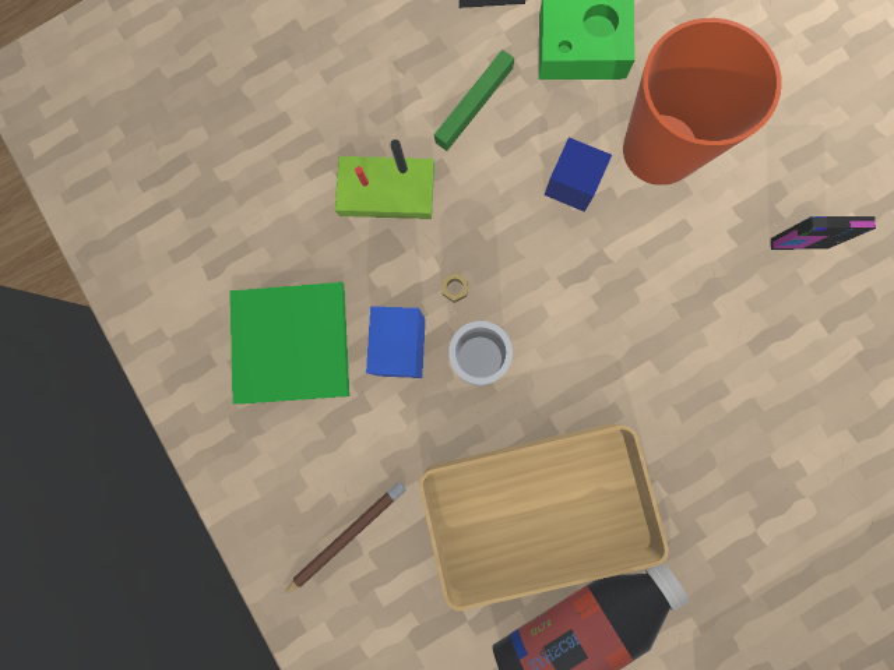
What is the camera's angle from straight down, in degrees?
7
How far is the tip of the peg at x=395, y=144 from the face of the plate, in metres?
0.043
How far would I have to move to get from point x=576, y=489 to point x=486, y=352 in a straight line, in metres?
0.123
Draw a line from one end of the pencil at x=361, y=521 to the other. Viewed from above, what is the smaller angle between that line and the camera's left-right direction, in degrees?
42
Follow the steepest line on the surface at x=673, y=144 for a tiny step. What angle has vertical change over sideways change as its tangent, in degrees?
83
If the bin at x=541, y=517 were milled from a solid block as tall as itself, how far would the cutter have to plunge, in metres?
0.032
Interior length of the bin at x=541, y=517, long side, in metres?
0.152
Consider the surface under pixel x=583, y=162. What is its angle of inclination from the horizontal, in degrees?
0
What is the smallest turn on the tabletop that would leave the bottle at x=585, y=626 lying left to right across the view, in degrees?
32
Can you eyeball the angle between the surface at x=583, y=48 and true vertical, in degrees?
90
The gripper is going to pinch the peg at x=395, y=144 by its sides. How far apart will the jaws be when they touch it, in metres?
0.008
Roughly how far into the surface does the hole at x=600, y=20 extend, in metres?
0.014
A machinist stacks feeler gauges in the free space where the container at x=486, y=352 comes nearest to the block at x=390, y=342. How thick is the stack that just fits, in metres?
0.023
